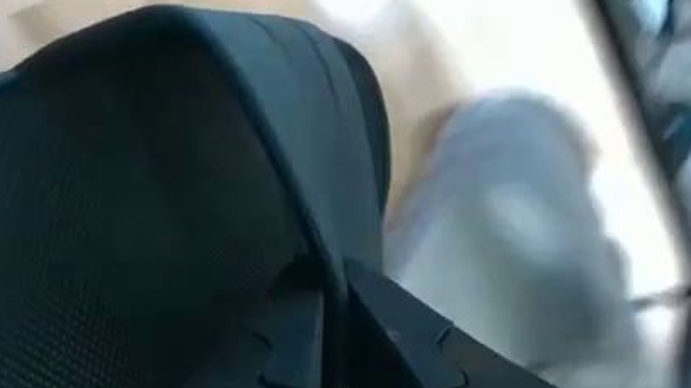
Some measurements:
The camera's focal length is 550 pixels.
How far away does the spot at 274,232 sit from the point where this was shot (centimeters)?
It's 14.6 centimeters away.

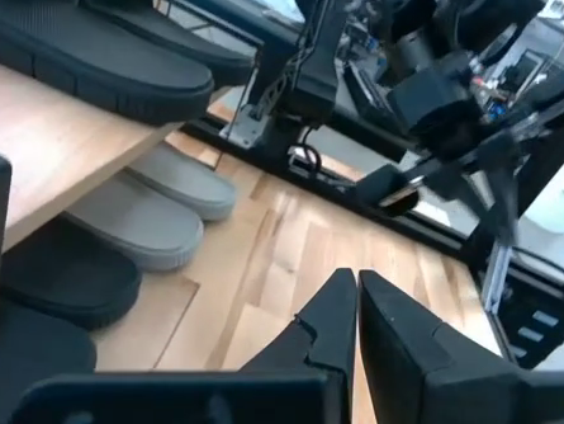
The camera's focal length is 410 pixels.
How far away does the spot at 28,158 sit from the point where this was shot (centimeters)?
It's 20.7 centimeters away.

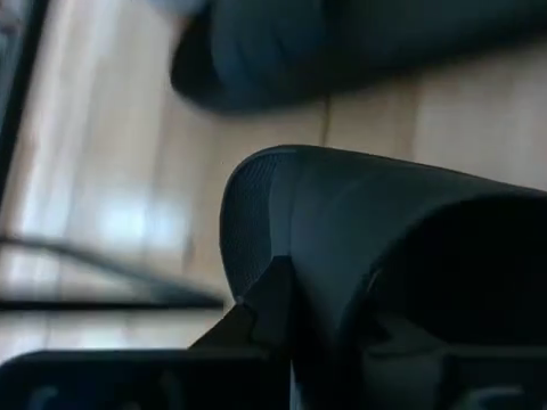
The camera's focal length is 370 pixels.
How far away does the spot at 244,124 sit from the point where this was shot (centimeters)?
It's 26.3 centimeters away.

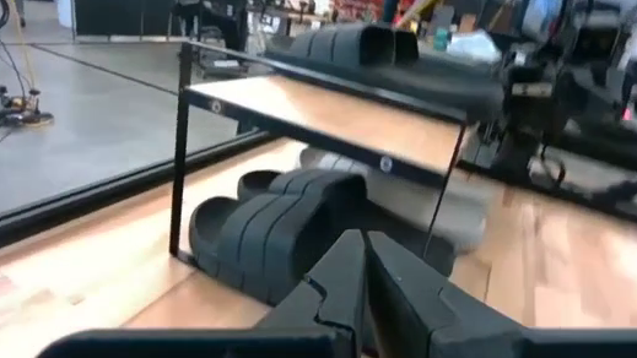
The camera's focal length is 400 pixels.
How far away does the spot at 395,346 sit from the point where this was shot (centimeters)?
It's 7.4 centimeters away.

